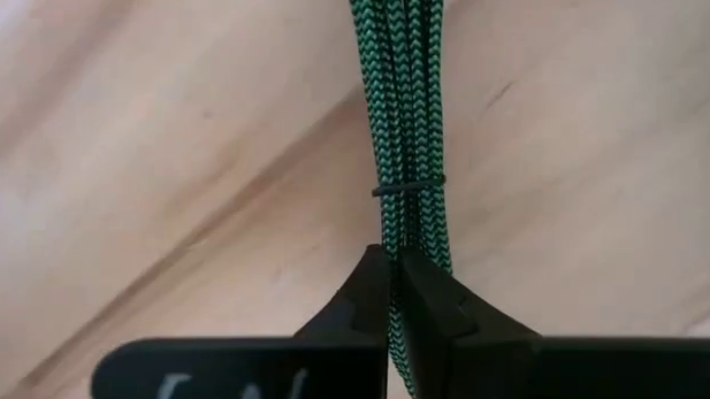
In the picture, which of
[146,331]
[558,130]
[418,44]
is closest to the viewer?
[418,44]

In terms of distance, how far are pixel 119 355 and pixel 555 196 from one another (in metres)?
0.127

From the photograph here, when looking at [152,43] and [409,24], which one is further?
[152,43]

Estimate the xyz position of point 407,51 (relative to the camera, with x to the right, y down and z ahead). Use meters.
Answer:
(0.014, -0.040, 0.100)

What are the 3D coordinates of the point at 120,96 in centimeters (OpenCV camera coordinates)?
(-7.9, -3.5, 12.6)

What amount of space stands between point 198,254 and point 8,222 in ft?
0.237

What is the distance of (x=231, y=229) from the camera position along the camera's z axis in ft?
0.438

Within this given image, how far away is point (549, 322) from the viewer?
133 mm

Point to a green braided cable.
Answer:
(406, 128)

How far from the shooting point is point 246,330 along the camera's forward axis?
142mm

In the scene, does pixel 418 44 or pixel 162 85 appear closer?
pixel 418 44

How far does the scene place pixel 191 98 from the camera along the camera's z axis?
4.92 inches

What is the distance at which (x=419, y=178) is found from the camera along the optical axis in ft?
0.341

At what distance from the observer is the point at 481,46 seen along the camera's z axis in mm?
116

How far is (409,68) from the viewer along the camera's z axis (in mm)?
100

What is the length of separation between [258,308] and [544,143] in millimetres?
116

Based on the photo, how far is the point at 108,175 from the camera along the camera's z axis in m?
0.133
